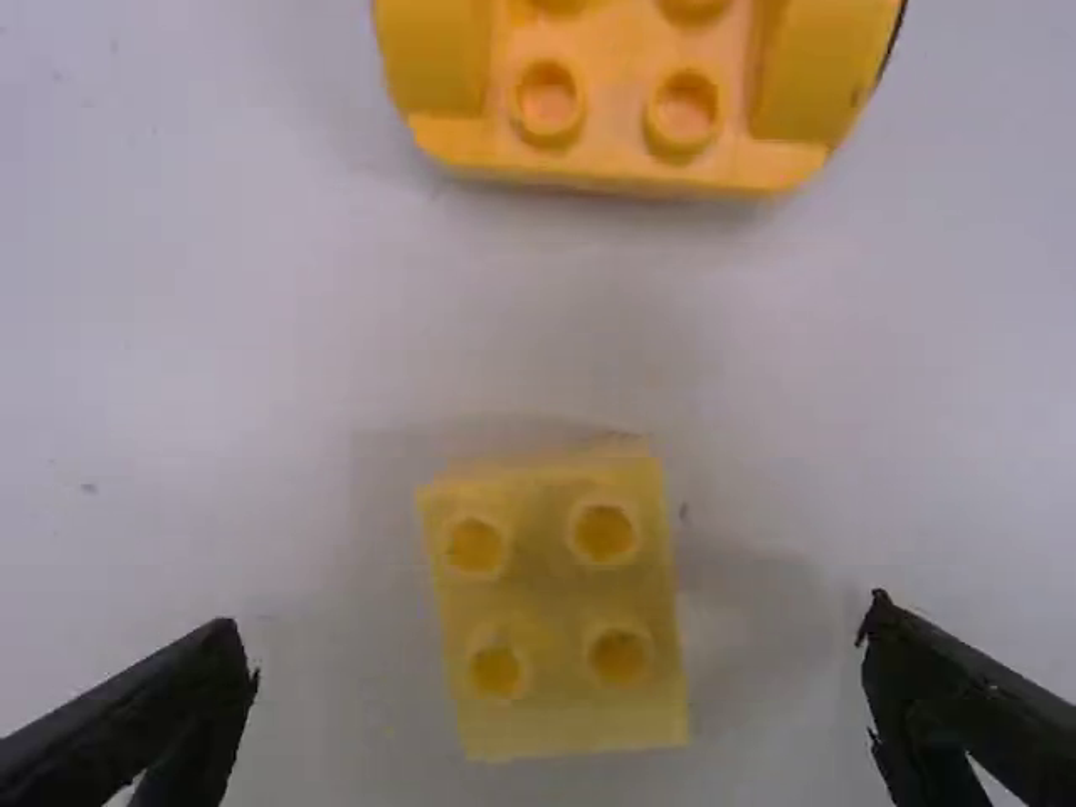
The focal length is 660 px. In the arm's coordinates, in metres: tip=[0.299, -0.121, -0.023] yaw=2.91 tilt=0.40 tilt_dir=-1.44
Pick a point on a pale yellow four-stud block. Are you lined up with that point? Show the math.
Pale yellow four-stud block: pixel (553, 589)
Where the gripper would land: (555, 648)
Error right in the picture ≈ 0.001 m
Error up in the picture ≈ 0.012 m
Picture right, in the arm's axes = (cos(yaw), sin(yaw)) = (cos(2.91), sin(2.91)) = (-0.973, 0.230)
Picture up, in the arm's axes = (-sin(yaw), cos(yaw)) = (-0.230, -0.973)
Move = error right × picture right + error up × picture up = 0.001 × (-0.973, 0.230) + 0.012 × (-0.230, -0.973) = (-0.004, -0.011) m
New position = tip + move = (0.299, -0.121) + (-0.004, -0.011) = (0.295, -0.132) m
Length of the move = √((-0.004)² + (-0.011)²) = 0.012 m
Lined up (within 0.02 m)? 0.012 < 0.02, so yes
